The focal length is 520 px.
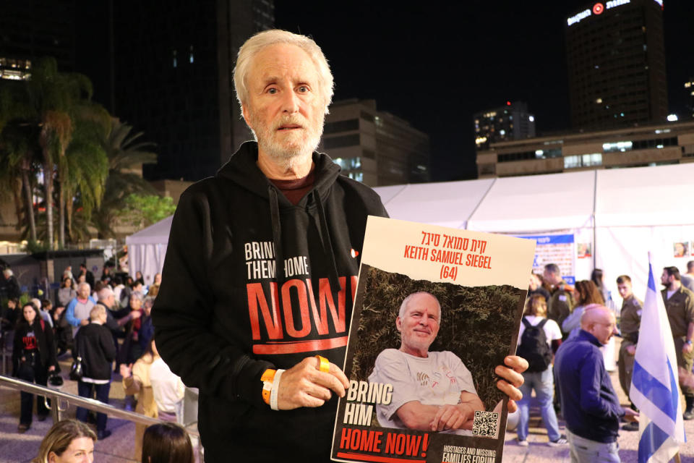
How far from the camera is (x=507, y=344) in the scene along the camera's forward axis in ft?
4.02

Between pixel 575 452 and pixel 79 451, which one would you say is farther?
pixel 575 452

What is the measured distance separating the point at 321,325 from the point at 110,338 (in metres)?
6.76

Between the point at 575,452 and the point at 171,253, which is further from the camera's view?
the point at 575,452

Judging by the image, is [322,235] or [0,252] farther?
[0,252]

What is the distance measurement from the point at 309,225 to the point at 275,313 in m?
0.27

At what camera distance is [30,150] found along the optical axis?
2362cm

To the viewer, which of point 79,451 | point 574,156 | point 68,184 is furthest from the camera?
point 574,156

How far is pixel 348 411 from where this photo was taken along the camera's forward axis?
1174 mm

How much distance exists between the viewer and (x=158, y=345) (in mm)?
1303

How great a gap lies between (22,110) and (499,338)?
2642 centimetres

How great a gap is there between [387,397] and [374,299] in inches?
8.8

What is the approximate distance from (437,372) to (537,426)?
690 centimetres

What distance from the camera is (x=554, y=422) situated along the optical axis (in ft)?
21.1

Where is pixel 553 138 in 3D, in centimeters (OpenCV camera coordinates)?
(2926, -1317, 7394)

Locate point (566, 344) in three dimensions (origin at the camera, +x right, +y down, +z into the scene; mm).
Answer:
(2012, 1037, 4781)

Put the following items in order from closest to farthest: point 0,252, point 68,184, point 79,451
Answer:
point 79,451 → point 68,184 → point 0,252

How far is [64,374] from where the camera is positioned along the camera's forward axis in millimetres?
10578

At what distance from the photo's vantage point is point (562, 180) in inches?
514

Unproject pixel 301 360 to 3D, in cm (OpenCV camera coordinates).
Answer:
(-11, 32, 128)

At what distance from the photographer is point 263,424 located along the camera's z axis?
4.34ft

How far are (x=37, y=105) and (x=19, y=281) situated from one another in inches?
340

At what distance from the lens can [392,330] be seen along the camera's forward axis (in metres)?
1.20
